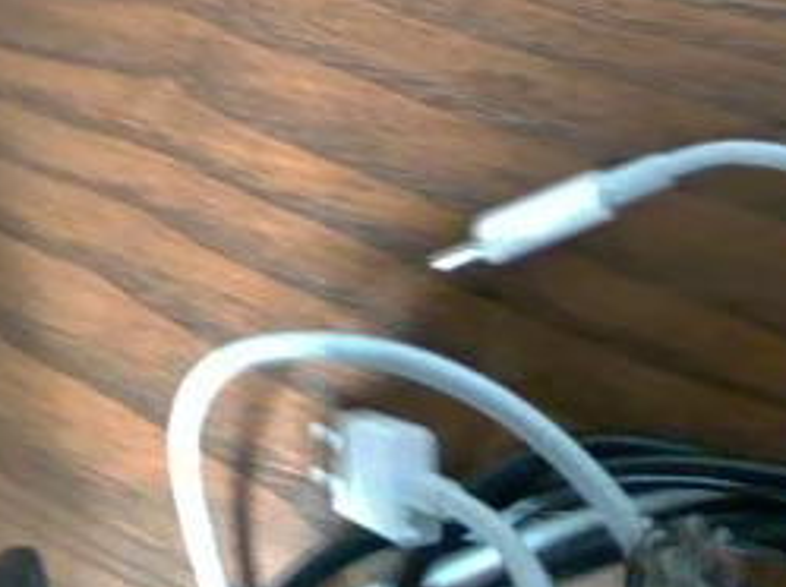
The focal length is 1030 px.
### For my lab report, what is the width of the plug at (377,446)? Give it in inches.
That'd be about 0.7 inches.

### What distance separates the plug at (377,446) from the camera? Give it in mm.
Somewhere near 144 millimeters.

